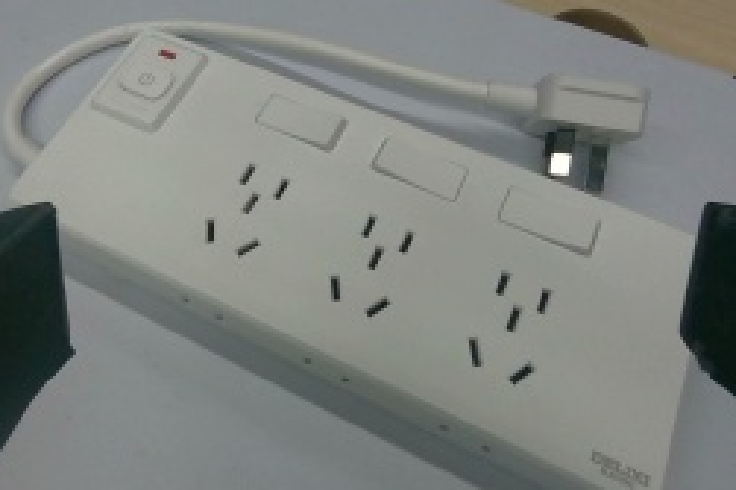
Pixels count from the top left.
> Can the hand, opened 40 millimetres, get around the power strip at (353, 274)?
no
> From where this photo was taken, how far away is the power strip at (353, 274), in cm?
19.4 centimetres
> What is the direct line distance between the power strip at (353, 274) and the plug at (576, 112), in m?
0.093 metres
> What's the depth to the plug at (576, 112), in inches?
8.3 inches
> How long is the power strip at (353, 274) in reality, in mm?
211 millimetres
